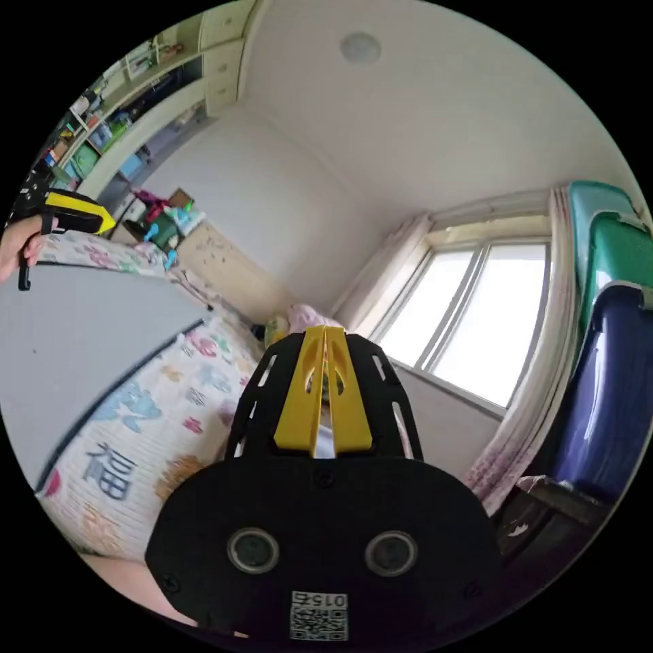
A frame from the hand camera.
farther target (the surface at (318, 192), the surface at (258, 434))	the surface at (318, 192)
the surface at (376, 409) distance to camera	7.0 centimeters
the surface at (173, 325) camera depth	95.7 centimeters
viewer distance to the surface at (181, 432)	50.2 centimeters
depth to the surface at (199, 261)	202.0 centimeters
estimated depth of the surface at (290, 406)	7.1 centimeters
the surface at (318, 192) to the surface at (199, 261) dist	192.6 centimeters
